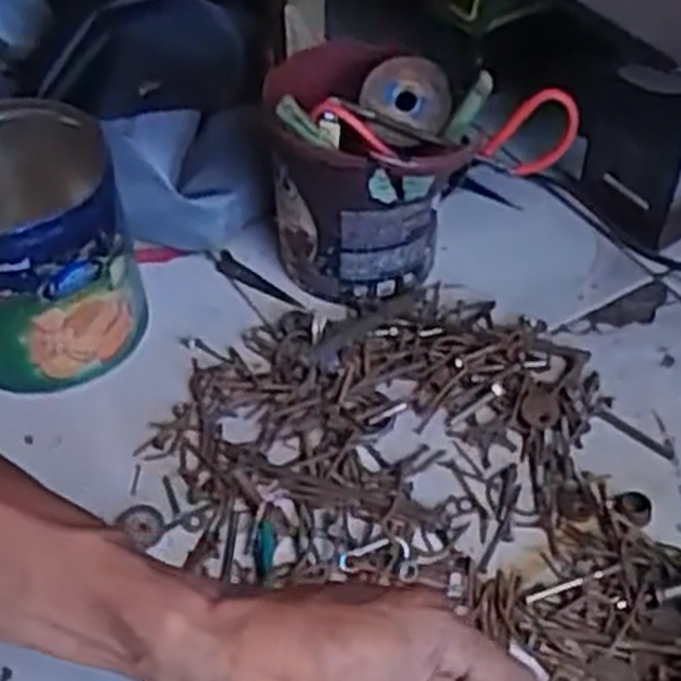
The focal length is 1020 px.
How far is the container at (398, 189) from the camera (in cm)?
79.4
